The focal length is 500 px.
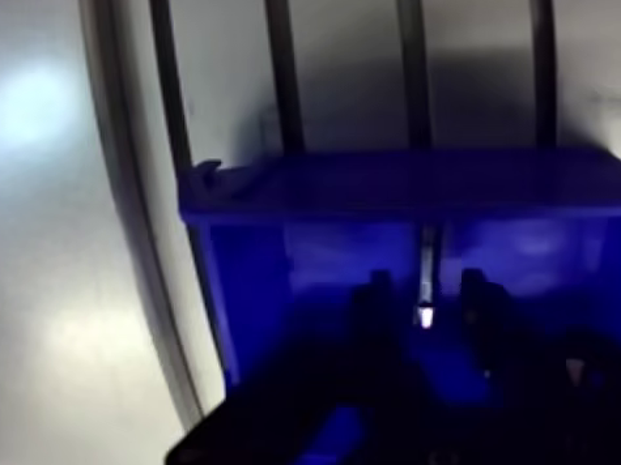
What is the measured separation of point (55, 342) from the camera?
0.25 metres

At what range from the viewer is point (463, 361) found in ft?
0.66

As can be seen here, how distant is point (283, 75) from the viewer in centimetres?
19.2

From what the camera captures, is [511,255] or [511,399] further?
[511,255]

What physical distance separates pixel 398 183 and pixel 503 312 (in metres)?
0.05

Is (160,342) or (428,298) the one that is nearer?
(428,298)

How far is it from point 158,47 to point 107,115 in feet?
0.12

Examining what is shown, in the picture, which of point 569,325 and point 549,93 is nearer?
point 549,93

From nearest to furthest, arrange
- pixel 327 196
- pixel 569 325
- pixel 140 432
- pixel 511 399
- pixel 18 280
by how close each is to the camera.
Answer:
pixel 511 399 → pixel 327 196 → pixel 569 325 → pixel 18 280 → pixel 140 432

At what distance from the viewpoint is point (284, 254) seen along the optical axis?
0.21 m

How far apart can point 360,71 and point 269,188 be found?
6.4 cm

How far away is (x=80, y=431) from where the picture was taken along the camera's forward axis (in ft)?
0.91

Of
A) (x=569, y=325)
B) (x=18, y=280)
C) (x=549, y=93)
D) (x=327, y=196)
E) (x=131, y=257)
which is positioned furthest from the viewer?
(x=18, y=280)

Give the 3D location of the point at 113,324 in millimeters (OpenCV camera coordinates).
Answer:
(-99, 46, 235)

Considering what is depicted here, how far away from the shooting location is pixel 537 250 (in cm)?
19.0

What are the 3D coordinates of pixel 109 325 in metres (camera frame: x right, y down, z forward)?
(-0.102, 0.047, 0.236)

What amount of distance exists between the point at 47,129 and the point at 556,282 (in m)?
0.23

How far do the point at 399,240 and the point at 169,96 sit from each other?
11.4cm

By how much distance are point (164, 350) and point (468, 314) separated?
150 millimetres

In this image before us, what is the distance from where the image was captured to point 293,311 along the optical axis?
0.724 feet

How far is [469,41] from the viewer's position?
0.17 m

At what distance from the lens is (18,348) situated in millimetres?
262

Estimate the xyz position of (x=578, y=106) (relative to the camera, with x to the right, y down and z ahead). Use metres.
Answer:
(0.102, -0.049, 0.168)
